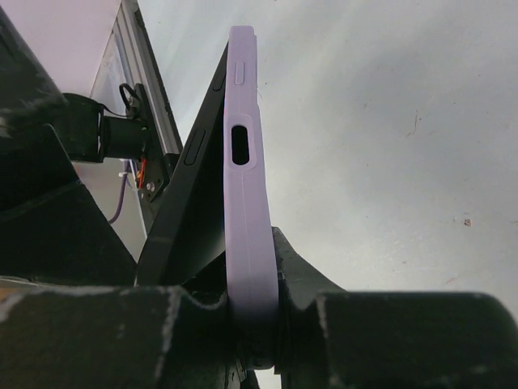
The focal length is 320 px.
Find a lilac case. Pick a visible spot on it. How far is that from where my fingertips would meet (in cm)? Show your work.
Where the fingertips would meet: pixel (260, 232), depth ≈ 14.9 cm
Lilac case: pixel (248, 241), depth ≈ 7.9 cm
Forward = object depth − fingertip depth = 7.9 − 14.9 = -7.0 cm
Right of the fingertips ≈ -0.2 cm
Down from the fingertips ≈ -0.6 cm
Distance = √(forward² + right² + down²) = √((-7.0)² + (-0.2)² + (-0.6)²) = 7.0 cm
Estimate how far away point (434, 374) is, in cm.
2.9
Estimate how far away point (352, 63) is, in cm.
24.0
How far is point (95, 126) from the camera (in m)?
0.427
